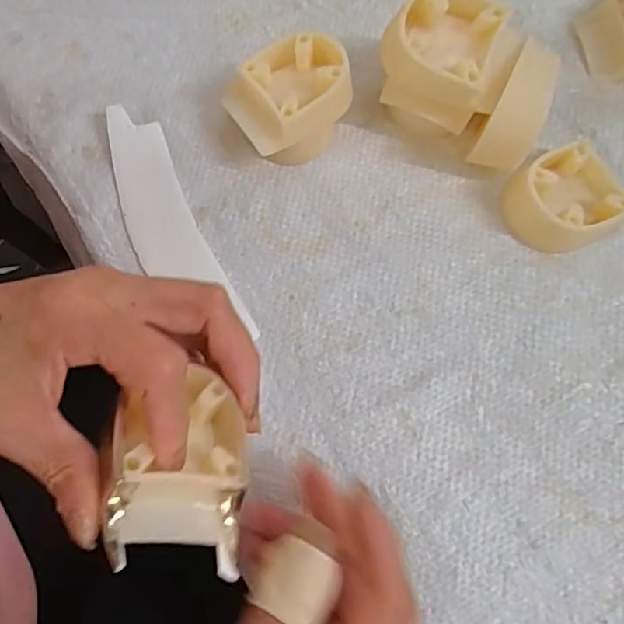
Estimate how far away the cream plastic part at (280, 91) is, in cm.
30.1
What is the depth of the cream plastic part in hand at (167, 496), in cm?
20.4
